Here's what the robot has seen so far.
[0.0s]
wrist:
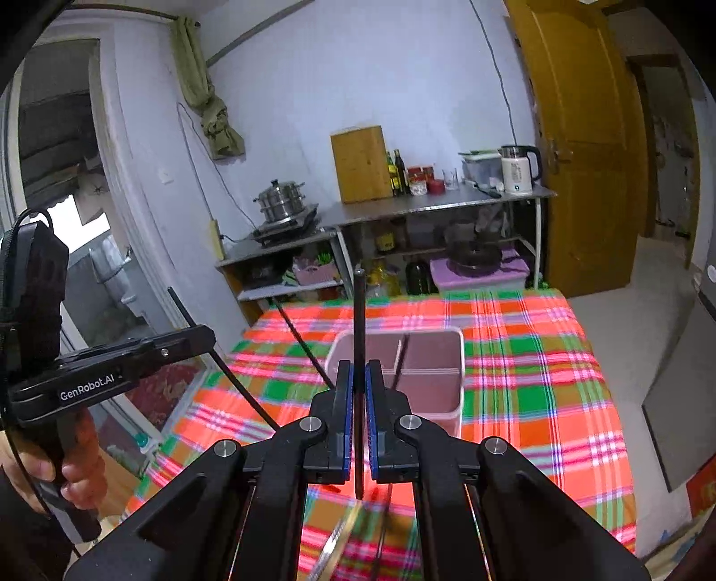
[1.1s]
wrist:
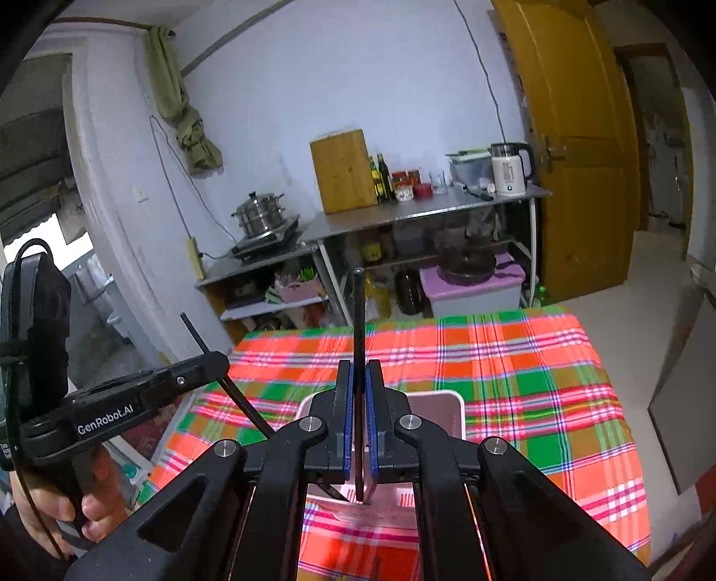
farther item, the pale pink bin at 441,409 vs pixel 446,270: pixel 446,270
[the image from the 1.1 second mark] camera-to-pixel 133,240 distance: 0.95 m
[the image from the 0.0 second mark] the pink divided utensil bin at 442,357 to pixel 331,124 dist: 1.59 m
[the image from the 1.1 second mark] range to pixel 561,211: 1.07 m
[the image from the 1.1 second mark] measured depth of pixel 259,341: 0.64 m
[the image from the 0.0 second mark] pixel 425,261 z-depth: 1.67 m
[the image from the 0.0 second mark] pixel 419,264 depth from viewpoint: 1.70 m
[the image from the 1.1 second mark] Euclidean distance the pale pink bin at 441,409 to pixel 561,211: 1.41 m
